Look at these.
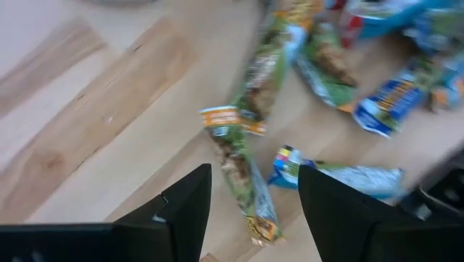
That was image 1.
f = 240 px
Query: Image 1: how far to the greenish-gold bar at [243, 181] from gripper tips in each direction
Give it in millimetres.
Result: 3 mm left / 45 mm down / 66 mm forward
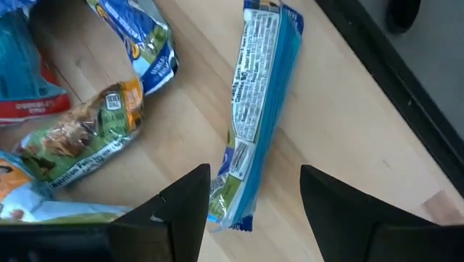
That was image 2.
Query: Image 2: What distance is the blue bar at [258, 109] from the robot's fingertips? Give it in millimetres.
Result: 33 mm
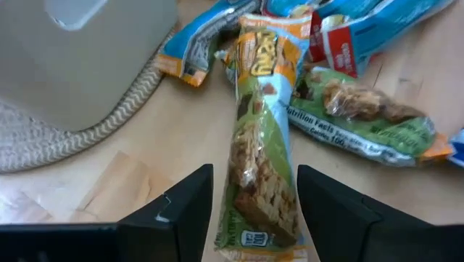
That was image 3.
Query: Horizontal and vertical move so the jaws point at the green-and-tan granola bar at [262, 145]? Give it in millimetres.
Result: 2 mm right / 16 mm up
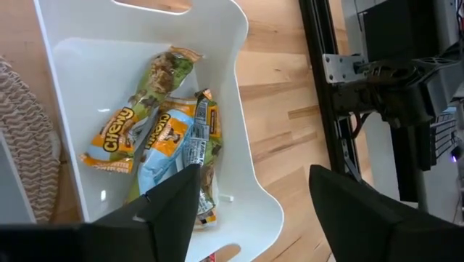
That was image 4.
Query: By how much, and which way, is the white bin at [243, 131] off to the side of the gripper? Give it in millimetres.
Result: 2 mm left
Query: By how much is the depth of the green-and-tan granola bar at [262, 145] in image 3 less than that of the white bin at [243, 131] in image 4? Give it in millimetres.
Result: 113 mm
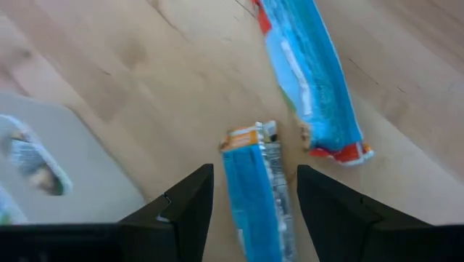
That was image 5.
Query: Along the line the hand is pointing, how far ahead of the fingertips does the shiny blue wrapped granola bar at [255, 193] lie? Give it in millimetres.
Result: 19 mm
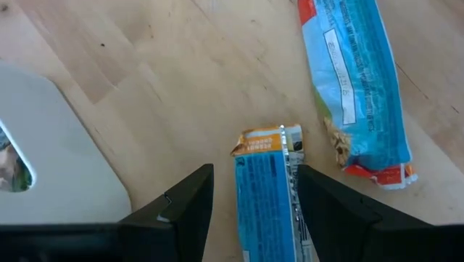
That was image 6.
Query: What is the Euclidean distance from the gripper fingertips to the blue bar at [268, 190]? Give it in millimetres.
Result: 12 mm
